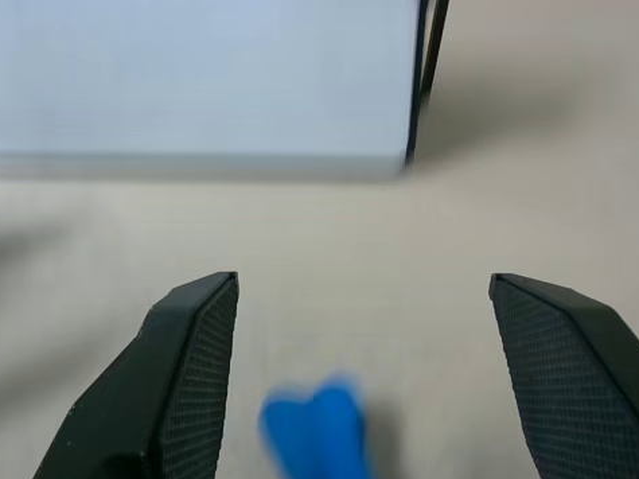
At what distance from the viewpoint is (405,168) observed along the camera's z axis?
0.917ft

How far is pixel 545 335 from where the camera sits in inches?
3.21

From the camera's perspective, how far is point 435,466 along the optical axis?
161 mm

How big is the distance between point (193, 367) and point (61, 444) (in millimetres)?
18

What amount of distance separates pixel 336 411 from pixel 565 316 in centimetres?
9.6

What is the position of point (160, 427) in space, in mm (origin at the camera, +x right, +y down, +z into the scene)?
(-18, 21, 60)

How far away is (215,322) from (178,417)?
0.02m

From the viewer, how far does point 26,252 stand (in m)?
0.24

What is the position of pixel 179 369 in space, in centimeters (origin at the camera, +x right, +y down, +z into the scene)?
(-1.8, 1.6, 6.6)

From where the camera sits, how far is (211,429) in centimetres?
7.9

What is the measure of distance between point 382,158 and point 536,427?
198 mm

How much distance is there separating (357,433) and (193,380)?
9.6cm

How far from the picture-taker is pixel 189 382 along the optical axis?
0.07m

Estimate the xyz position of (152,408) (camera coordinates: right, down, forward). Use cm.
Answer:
(-1.9, 2.0, 6.1)

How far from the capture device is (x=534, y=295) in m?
0.09

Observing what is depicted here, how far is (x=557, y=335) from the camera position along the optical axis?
0.08m

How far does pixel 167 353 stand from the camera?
0.07 meters
